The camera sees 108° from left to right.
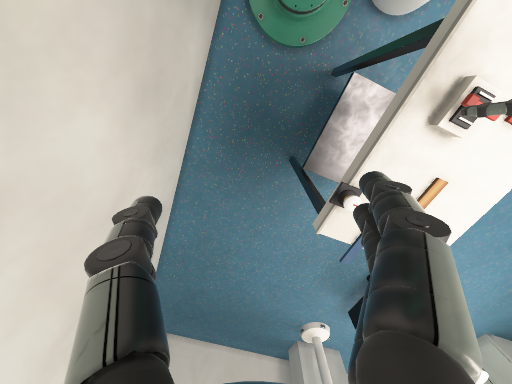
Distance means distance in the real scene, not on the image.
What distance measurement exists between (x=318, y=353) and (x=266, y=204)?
1.784 m

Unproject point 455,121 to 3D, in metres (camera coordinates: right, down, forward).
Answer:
(0.457, -0.161, 0.429)

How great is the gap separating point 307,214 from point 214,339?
2.043 m

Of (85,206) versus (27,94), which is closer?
(27,94)

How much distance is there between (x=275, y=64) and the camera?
3.580ft

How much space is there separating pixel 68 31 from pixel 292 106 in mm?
1052

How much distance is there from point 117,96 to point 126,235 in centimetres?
59.9

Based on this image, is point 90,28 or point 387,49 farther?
point 387,49

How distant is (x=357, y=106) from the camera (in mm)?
992

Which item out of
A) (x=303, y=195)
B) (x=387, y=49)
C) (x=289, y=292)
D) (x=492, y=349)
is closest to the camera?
(x=387, y=49)

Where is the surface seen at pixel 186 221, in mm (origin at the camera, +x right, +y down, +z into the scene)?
(-582, 247, 1568)

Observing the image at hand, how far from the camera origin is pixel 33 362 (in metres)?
0.562

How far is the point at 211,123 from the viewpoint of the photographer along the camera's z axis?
1.234m

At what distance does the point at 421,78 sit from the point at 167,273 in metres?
2.150

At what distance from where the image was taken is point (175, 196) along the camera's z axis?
1468mm

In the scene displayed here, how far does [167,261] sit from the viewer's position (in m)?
1.763

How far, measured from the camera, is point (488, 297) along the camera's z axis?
1.936 meters

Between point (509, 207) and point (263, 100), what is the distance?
6.892 feet

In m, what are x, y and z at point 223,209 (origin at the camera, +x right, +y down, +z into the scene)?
(-0.263, 0.141, 1.514)

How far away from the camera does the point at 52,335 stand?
0.605 metres

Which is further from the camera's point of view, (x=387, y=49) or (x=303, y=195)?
(x=303, y=195)

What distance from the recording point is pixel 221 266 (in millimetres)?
1784

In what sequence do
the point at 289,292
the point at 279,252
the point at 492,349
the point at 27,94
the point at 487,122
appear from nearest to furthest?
the point at 27,94, the point at 487,122, the point at 279,252, the point at 289,292, the point at 492,349
